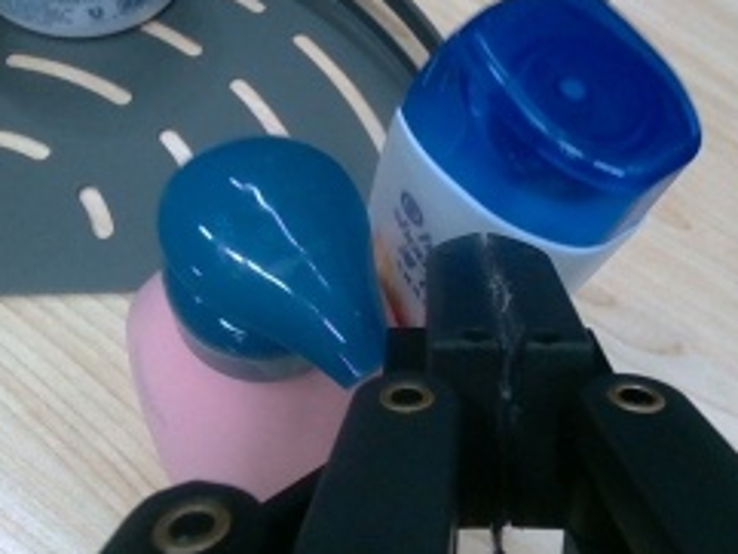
From the image, the width of the blue cap at 552,111 is estimated at 4.1 centimetres.
